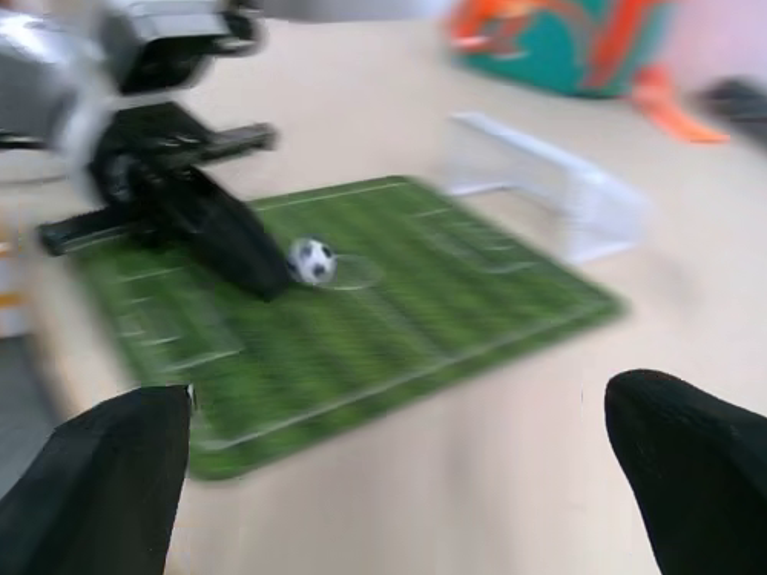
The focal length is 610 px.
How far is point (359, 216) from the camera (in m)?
0.363
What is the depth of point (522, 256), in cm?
33.8
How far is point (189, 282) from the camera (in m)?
0.287
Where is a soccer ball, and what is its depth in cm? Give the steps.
Position in the image: (312, 262)
Edge pixels: (287, 262), (336, 262)
Size in the image = 336 - 287 = 49 px
Actual size ≈ 2.3 cm
Depth = focal length × actual size / size in the image = 610 × 2.3 / 49 = 28.6 cm
